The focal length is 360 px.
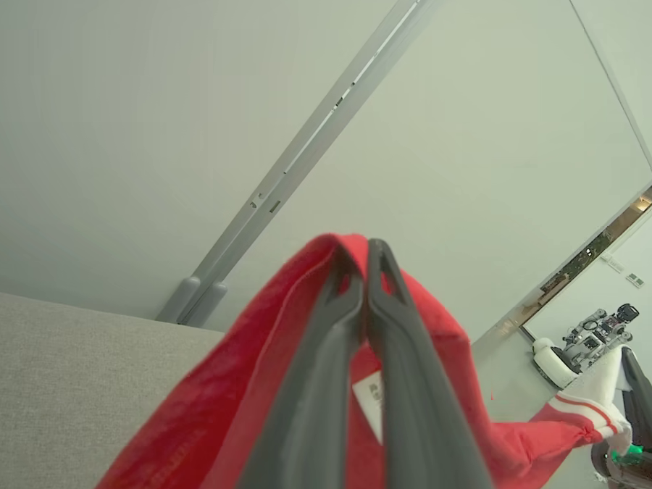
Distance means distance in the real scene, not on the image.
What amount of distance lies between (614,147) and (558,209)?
0.238 meters

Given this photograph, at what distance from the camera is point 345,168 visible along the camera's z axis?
2.602 feet

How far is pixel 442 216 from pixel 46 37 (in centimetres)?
88.6

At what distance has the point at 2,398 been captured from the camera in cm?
33.1

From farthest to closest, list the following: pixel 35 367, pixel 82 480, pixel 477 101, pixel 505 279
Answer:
pixel 505 279
pixel 477 101
pixel 35 367
pixel 82 480

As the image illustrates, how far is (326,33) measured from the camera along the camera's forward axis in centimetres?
60.5

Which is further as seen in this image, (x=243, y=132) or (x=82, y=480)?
(x=243, y=132)

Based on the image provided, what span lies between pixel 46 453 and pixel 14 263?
498 millimetres

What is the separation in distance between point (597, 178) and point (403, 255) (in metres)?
0.646

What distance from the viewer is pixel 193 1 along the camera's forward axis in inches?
20.26

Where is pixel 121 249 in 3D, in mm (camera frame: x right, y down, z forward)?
(-406, 9, 728)

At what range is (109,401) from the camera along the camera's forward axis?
39.2 centimetres

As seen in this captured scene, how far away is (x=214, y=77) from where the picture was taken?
0.590 m

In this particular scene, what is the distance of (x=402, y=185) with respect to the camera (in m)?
0.870

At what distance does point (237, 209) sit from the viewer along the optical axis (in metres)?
0.770

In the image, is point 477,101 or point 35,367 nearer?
point 35,367

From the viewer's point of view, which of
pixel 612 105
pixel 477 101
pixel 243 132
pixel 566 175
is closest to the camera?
pixel 243 132

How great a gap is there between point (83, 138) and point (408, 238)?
75.7 centimetres

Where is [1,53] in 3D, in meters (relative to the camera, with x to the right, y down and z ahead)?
(-0.442, -0.260, 0.477)

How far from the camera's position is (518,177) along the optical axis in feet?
3.156

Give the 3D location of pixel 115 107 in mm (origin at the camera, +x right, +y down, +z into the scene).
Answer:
(-333, -218, 569)

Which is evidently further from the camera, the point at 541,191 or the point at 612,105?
the point at 541,191

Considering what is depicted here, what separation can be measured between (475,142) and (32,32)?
0.860 meters
